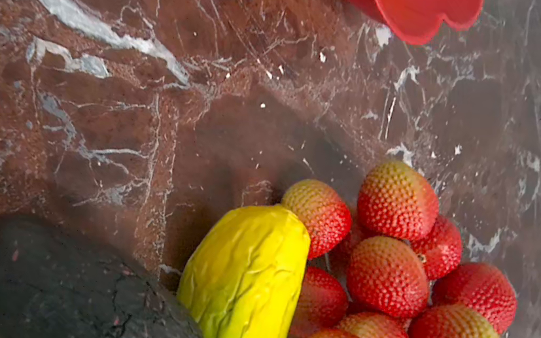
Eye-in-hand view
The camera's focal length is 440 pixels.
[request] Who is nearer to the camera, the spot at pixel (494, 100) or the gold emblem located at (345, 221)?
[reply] The camera can't see the gold emblem from here.
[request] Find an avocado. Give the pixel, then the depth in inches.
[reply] (82, 320), 4.8 inches
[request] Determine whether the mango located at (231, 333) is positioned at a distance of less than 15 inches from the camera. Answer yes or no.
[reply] yes
